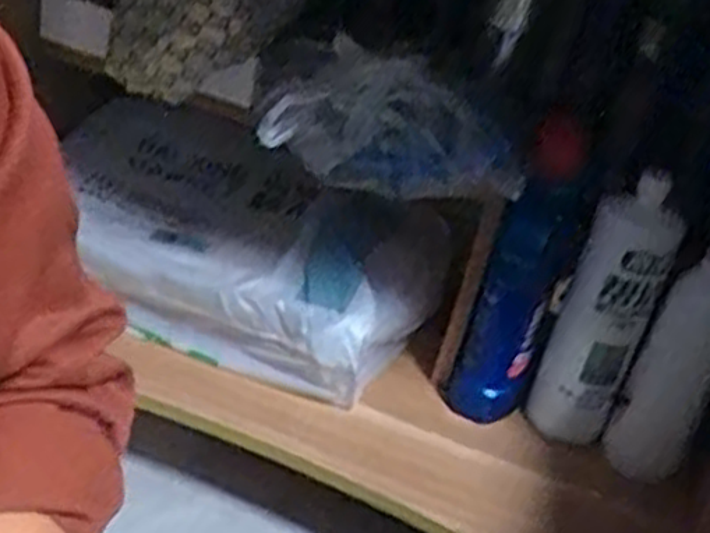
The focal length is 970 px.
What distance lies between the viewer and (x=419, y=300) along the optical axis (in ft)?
3.213

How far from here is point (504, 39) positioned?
2.832ft

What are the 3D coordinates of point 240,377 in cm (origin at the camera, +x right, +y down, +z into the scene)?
(-10.5, 10.2, 88.7)

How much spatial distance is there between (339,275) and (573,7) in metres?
0.316

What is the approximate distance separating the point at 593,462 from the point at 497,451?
0.093m

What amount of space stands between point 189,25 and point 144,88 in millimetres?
79

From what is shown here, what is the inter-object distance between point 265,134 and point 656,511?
1.606ft

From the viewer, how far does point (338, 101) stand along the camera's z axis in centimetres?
79.2

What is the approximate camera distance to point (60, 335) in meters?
0.301

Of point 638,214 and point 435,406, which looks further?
point 435,406

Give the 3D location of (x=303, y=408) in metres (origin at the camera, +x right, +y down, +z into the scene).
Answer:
(-0.047, 0.129, 0.880)

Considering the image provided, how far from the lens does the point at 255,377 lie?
89.3 centimetres

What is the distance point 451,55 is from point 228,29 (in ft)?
0.623

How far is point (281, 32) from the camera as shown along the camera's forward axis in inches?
33.20

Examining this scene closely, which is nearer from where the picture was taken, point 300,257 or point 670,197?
point 670,197

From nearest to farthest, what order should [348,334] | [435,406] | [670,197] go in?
[670,197], [348,334], [435,406]

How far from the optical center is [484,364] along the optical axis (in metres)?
0.912

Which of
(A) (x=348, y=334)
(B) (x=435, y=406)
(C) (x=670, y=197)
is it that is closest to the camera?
(C) (x=670, y=197)

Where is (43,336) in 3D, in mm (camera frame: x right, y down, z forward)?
(-95, 21, 292)

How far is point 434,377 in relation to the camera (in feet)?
3.199

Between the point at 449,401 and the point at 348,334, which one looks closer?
the point at 348,334

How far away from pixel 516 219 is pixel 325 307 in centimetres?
18.2

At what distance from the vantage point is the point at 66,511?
0.941ft
